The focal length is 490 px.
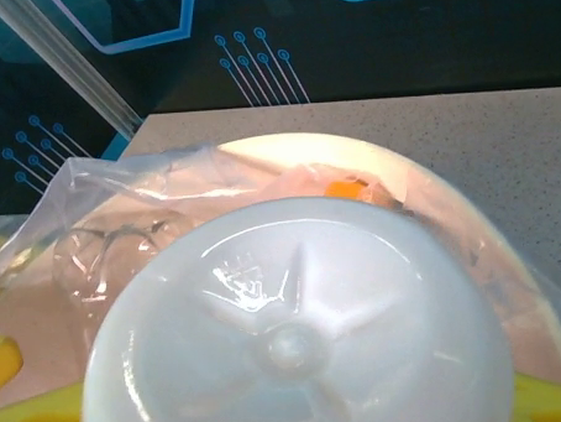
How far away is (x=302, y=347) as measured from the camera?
0.069 m

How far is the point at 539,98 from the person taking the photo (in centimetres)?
51.7

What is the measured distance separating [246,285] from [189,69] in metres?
0.749

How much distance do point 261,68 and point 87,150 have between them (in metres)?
0.414

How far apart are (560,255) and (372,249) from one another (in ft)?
1.333

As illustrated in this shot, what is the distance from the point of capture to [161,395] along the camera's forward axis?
0.202 ft

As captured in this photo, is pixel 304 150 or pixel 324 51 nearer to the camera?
pixel 304 150

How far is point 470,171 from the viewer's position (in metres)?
0.506

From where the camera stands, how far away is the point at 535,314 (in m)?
0.107

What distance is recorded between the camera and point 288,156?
0.196 metres

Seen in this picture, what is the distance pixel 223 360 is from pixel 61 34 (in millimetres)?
911

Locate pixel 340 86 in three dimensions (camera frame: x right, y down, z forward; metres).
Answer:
(0.083, -0.172, 0.661)

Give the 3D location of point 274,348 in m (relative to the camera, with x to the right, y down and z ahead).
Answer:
(-0.001, 0.020, 0.069)

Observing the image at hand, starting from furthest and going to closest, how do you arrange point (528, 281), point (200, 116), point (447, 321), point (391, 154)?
point (200, 116), point (391, 154), point (528, 281), point (447, 321)

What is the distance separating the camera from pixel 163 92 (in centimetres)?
86.0

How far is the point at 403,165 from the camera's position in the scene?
0.161 meters

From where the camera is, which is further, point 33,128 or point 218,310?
point 33,128
